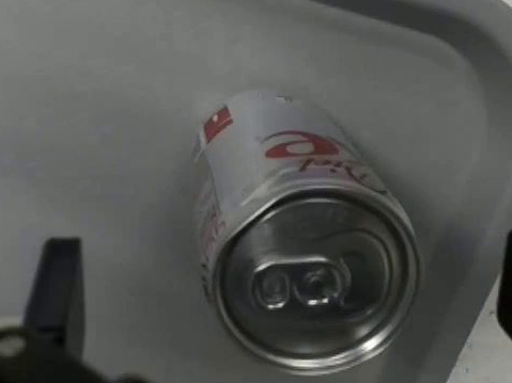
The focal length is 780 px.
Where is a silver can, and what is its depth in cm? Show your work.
Position in the image: (303, 224)
Edge pixels: (210, 299), (373, 172)
Span in the image = sqrt((373 - 210)^2 + (299 - 172)^2) = 207 px
True span ≈ 5.3 cm
Distance = focal length * true span / span in the image = 780 * 5.3 / 207 = 20.0 cm
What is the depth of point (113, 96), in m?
0.29
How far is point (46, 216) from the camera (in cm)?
30.8
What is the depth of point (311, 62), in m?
0.29
